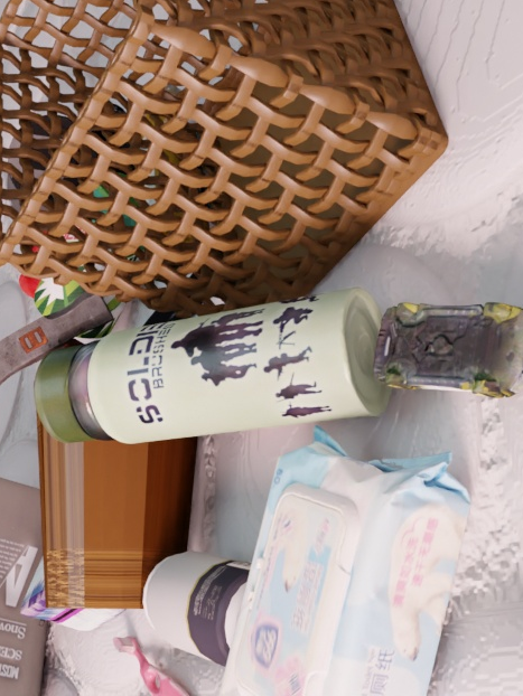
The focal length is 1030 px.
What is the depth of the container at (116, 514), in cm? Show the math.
Edge pixels: (114, 441), (114, 608)
Physical size across the view ≈ 12.6 cm
Apparent size = 608 - 441 = 167 px
Depth = focal length × physical size / apparent size = 1030 × 12.6 / 167 = 77.7 cm
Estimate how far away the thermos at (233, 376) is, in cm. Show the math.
Edge pixels: (33, 392), (375, 349)
Physical size across the view ≈ 21.9 cm
Apparent size = √((375 - 33)² + (392 - 349)²) = 345 px
Depth = focal length × physical size / apparent size = 1030 × 21.9 / 345 = 65.4 cm
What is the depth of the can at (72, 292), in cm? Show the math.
Edge pixels: (127, 215), (46, 317)
Physical size across the view ≈ 12.3 cm
Apparent size = √((127 - 46)² + (317 - 215)²) = 130 px
Depth = focal length × physical size / apparent size = 1030 × 12.3 / 130 = 97.5 cm
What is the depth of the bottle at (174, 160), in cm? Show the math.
Edge pixels: (183, 86), (168, 222)
Physical size across the view ≈ 11.8 cm
Apparent size = √((183 - 168)² + (222 - 86)²) = 137 px
Depth = focal length × physical size / apparent size = 1030 × 11.8 / 137 = 88.7 cm
